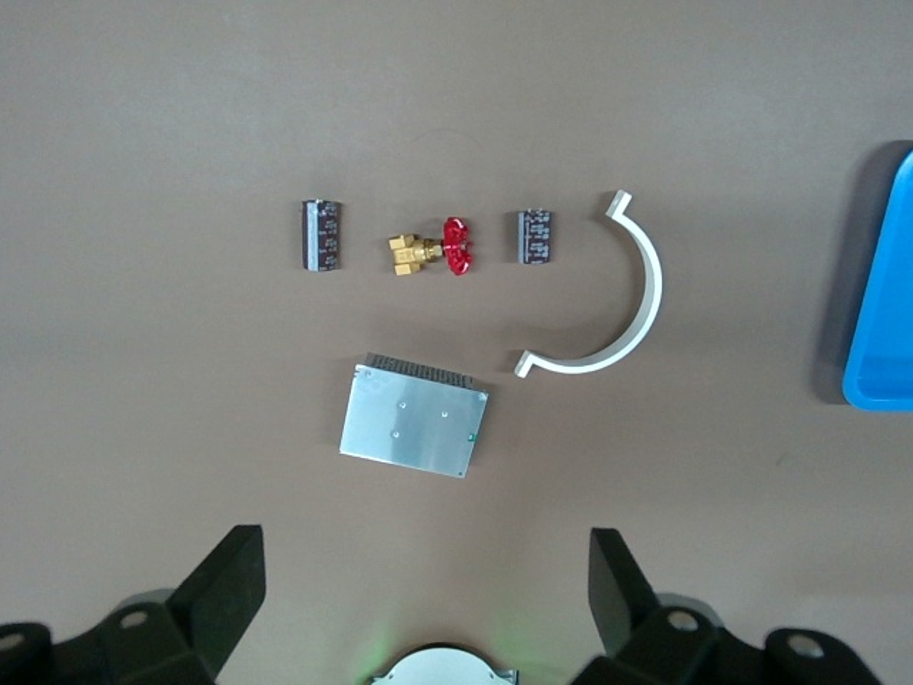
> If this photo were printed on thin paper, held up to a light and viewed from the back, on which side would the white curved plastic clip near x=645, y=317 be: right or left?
left
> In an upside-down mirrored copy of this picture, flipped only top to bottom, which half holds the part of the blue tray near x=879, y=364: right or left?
right
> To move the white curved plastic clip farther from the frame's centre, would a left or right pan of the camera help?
left
